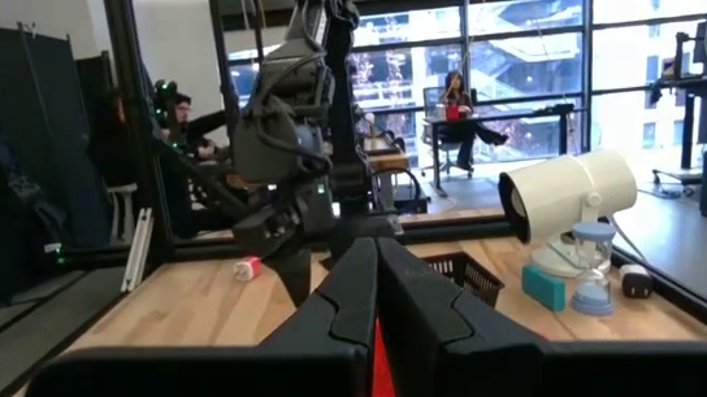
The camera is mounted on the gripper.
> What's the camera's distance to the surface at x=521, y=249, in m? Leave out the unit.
0.700
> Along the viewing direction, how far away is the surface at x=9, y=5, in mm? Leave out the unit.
3111
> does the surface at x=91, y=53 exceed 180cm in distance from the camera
yes
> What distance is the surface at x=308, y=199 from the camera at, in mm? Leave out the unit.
409
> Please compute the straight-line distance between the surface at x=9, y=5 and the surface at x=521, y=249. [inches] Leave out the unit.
161.1
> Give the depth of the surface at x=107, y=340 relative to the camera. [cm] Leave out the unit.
51.8
